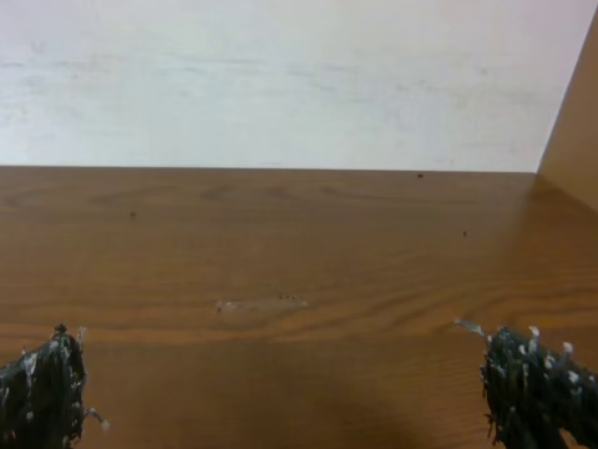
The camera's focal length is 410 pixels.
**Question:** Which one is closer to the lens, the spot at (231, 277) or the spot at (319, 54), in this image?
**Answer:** spot at (231, 277)

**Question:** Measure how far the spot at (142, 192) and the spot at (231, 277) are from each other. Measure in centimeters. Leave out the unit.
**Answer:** 20.9

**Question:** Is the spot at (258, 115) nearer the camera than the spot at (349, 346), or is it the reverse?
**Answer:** spot at (349, 346)

